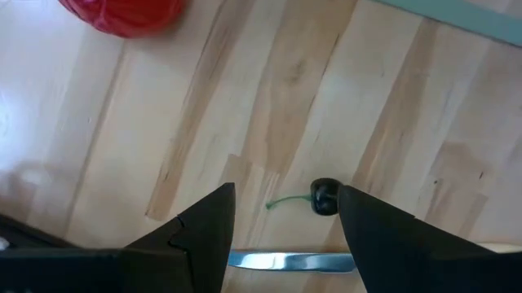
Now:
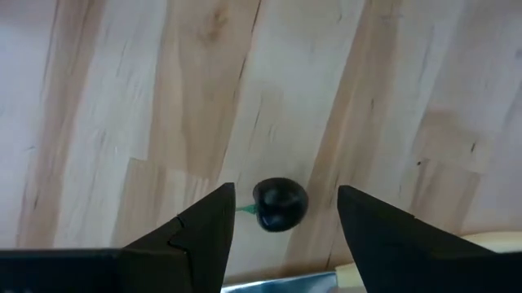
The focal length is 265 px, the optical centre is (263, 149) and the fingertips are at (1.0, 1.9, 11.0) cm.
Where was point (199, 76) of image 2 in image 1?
[282, 105]
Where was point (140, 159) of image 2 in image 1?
[236, 156]
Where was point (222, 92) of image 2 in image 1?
[296, 117]
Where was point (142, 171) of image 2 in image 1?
[236, 163]
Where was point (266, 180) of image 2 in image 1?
[320, 179]
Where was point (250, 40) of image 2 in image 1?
[319, 84]
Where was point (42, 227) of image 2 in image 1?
[166, 195]
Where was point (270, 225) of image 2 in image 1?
[320, 210]
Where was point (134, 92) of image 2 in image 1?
[238, 112]
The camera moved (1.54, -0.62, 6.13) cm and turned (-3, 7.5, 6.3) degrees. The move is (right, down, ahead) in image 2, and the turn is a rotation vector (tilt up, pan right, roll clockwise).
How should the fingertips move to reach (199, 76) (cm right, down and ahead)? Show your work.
Match in image 1: (282, 105)
Lens distortion: small
Corrected for the turn = (282, 105) rotated by (3, -7.5, -6.3) degrees = (242, 91)
Parallax in x = 242 - 199 = 43 px
Pixels from centre = 242 - 263 = -21 px
Depth = (focal length * move right - pixels from centre * move ahead) / parallax = (265 * 1.54 - (-21) * 6.13) / 43 = (408.1 - (-128.73)) / 43 = 536.83 / 43 = 12.5 cm
Right of the camera = (x - centre x) * depth / focal length = (199 - 263) * 12.5 / 265 = -3.0 cm
Down from the camera = (y - centre y) * depth / focal length = (76 - 149) * 12.5 / 265 = -3.4 cm
Offset = (right, down, depth) - fingertips = (-3.0, -3.4, 12.5) - (1.0, 1.9, 11.0) = (-4.0, -5.3, 1.5) cm
Between the fingers? no
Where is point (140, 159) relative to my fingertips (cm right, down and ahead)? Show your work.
Match in image 1: (236, 156)
Lens distortion: small
Corrected for the turn = (236, 156) rotated by (3, -7.5, -6.3) degrees = (201, 147)
Parallax in x = 201 - 140 = 61 px
Pixels from centre = 201 - 263 = -62 px
Depth = (focal length * move right - pixels from centre * move ahead) / parallax = (265 * 1.54 - (-62) * 6.13) / 61 = (408.1 - (-380.06)) / 61 = 788.16 / 61 = 12.9 cm
Right of the camera = (x - centre x) * depth / focal length = (140 - 263) * 12.9 / 265 = -6.0 cm
Down from the camera = (y - centre y) * depth / focal length = (159 - 149) * 12.9 / 265 = 0.5 cm
Offset = (right, down, depth) - fingertips = (-6.0, 0.5, 12.9) - (1.0, 1.9, 11.0) = (-7.0, -1.4, 1.9) cm
Between the fingers? no
